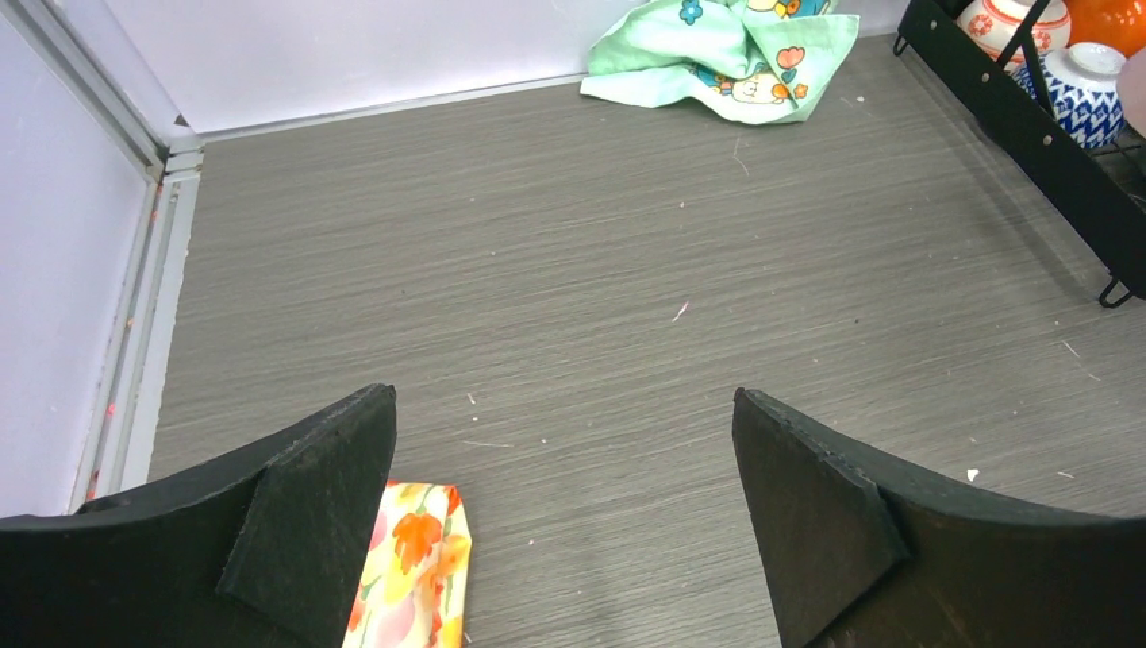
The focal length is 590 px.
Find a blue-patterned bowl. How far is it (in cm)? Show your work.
Location: (1084, 66)
Endpoints: (1078, 43), (1104, 145)
Apparent size = √((1104 - 1078)² + (145 - 43)²) = 105 px
Physical size ≈ 9.7 cm
Distance from the camera = focal length · physical size / apparent size = 590 · 9.7 / 105 = 54.5 cm
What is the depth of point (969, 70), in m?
0.576
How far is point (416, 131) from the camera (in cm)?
62.2
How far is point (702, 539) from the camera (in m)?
0.392
